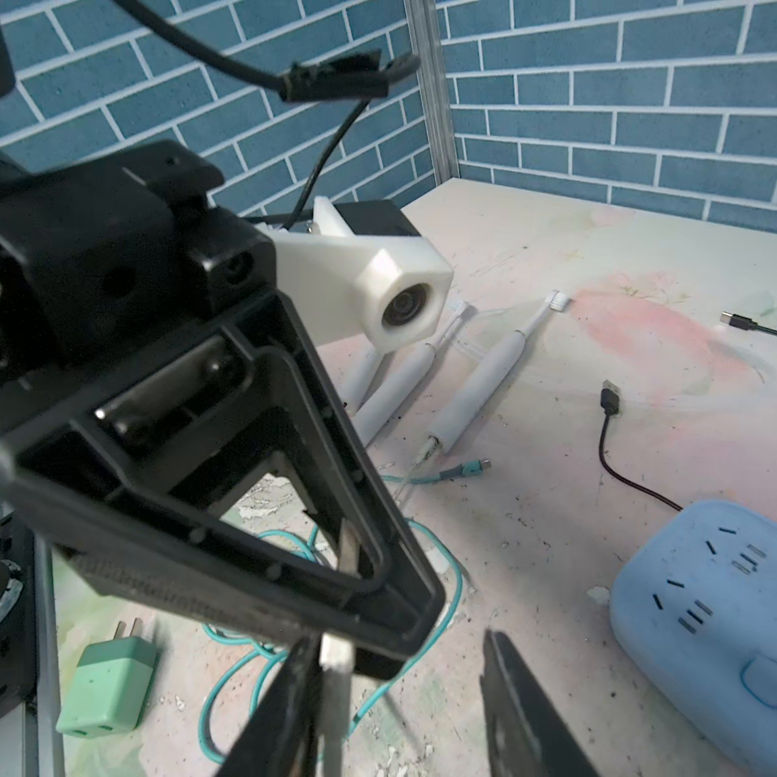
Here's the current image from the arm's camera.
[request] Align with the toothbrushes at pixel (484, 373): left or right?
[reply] right
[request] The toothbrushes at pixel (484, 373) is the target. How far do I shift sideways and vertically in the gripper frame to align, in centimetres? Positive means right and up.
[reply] 8.1, -6.6
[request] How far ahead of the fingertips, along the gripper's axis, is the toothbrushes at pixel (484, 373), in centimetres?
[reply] 30.2
